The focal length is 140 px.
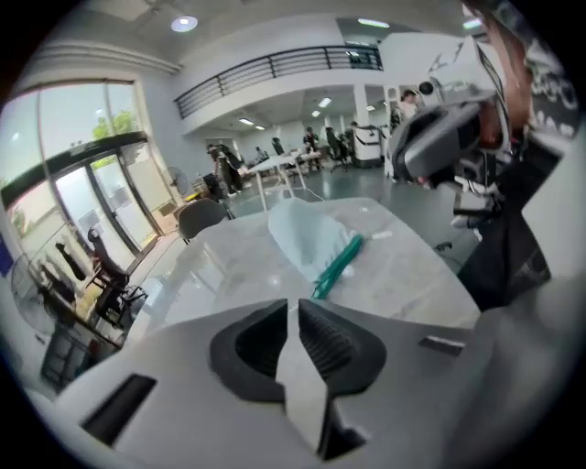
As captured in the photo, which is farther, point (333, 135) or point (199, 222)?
point (333, 135)

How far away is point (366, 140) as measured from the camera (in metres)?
2.635

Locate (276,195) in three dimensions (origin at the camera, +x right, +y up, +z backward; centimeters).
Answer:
(-38.2, 79.4, -291.0)

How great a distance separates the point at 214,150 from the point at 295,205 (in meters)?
3.949

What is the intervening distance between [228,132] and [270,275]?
22.376ft

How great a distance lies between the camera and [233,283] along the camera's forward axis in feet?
0.811

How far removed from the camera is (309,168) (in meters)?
4.010

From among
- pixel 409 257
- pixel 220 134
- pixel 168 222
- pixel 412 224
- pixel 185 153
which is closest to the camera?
pixel 409 257

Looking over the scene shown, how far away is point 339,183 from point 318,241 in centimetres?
269.2

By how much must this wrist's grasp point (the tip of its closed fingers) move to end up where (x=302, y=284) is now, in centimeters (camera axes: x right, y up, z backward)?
(0.7, -3.2, -10.7)

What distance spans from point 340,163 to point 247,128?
13.828 feet

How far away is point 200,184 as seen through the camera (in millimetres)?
3208

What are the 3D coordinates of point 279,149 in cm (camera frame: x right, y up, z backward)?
(-31.3, 185.3, -281.5)

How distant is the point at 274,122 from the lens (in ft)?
15.432

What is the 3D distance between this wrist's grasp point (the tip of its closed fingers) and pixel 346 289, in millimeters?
114

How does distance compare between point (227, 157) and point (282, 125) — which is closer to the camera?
point (227, 157)

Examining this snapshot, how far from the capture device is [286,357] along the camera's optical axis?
133mm

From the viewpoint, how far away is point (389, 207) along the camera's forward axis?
1.639m

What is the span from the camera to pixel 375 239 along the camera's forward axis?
0.257m

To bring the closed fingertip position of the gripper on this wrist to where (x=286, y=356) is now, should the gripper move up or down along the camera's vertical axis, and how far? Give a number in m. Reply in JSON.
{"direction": "down", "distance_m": 0.099}

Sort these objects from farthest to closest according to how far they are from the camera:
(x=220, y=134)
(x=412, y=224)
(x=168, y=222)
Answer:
(x=220, y=134), (x=168, y=222), (x=412, y=224)

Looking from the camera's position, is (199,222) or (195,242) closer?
(195,242)

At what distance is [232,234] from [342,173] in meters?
3.327

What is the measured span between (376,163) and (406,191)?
4.985 feet

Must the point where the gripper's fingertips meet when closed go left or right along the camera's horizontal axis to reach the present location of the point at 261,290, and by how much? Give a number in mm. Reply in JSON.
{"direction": "left", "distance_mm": 63}

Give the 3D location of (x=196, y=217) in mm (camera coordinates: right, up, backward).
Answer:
(-719, 108, -893)

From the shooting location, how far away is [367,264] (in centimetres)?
21.7
